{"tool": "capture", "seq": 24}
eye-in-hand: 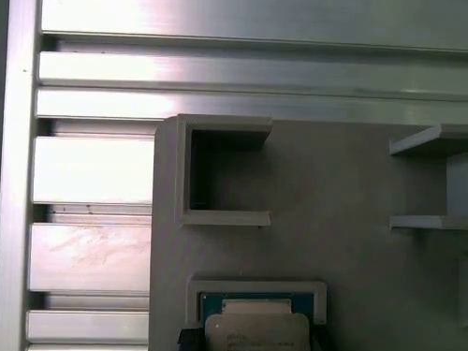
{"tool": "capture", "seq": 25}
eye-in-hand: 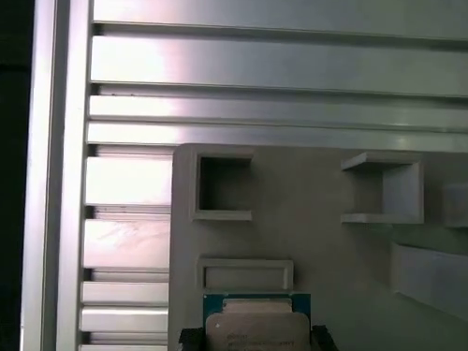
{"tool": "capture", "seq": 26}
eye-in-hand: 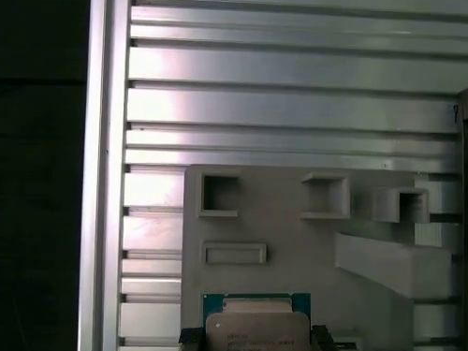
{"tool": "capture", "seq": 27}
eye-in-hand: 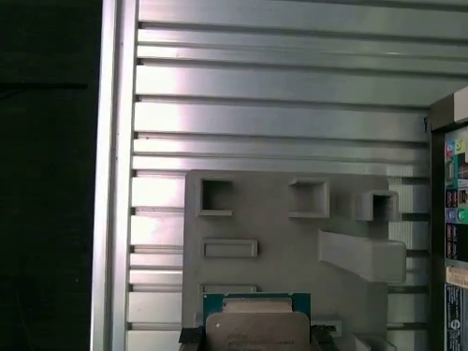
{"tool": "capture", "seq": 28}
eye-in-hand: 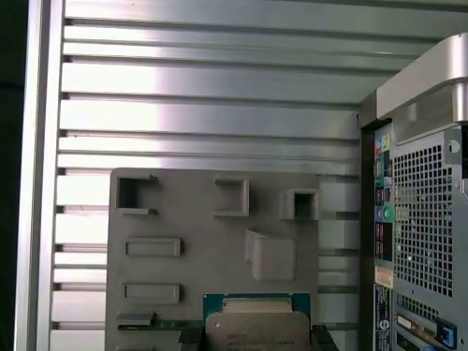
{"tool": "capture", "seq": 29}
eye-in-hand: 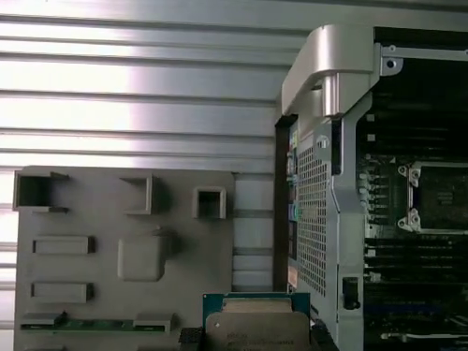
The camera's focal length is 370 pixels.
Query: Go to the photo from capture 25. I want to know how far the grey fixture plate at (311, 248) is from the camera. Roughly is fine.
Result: 9 inches
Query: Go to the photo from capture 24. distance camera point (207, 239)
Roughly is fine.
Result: 6 inches
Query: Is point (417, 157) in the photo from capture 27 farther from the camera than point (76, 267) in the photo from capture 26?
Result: no
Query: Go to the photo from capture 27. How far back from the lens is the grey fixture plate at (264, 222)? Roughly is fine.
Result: 15 inches
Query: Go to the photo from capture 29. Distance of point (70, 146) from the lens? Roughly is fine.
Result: 15 inches
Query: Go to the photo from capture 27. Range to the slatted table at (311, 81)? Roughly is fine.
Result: 16 inches
